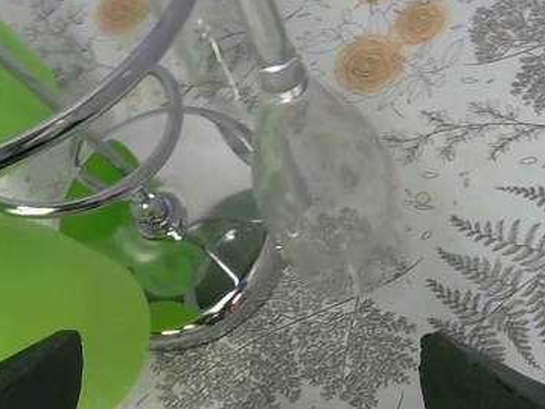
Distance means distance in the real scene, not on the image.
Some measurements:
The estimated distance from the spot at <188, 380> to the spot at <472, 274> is 16.4 centimetres.
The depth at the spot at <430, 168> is 34.1 centimetres.
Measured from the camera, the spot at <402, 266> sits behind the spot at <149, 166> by 11.0 centimetres.
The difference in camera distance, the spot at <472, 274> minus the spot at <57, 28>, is -12.9 centimetres.
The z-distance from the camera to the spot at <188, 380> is 32.3 centimetres.
